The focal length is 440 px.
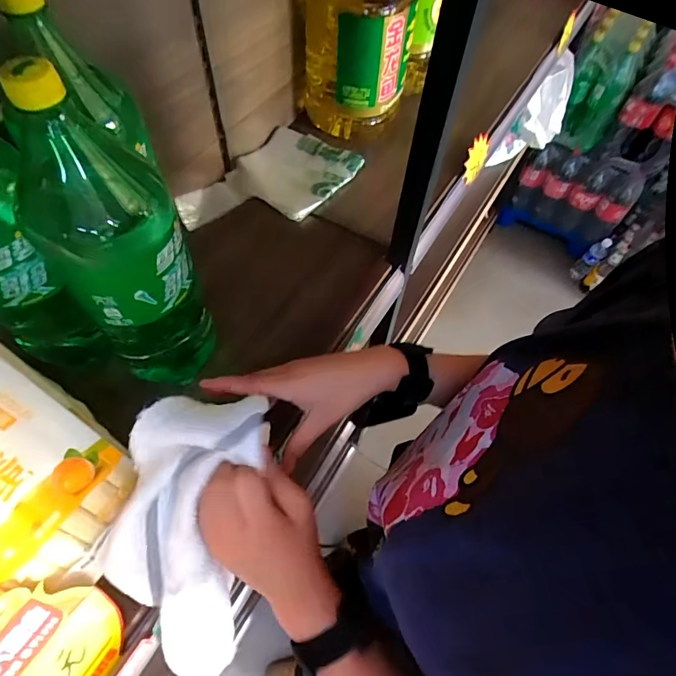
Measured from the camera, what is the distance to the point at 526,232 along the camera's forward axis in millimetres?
1789

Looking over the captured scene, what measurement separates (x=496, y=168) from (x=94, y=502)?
1.300 m

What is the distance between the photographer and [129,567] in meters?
0.375

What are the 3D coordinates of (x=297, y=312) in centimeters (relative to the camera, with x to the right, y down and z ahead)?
(-5.2, -3.3, 55.7)

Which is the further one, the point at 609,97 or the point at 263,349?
the point at 609,97

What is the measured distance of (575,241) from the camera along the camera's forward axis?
177.7cm

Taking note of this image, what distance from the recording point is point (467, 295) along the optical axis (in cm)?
183.7

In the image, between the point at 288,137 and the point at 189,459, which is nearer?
the point at 189,459

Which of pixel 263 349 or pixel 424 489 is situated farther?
pixel 263 349

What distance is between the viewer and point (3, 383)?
319 mm

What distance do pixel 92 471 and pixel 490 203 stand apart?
1263 millimetres

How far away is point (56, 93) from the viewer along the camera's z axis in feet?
0.823

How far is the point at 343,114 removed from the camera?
2.318 feet

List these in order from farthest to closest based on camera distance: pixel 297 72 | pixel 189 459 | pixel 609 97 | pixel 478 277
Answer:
pixel 478 277
pixel 609 97
pixel 297 72
pixel 189 459

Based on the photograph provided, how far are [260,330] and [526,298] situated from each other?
1553 mm

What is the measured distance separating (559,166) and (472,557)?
5.412ft

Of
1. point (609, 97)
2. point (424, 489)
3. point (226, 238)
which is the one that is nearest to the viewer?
point (424, 489)

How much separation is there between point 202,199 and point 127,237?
339 mm

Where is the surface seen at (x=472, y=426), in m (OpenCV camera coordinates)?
(0.089, 0.058, 0.292)

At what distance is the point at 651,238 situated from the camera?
1.628 meters

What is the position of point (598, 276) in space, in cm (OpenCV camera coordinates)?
(99.1, -23.4, 167.6)

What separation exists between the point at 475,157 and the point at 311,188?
0.903ft

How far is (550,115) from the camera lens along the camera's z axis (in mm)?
1197
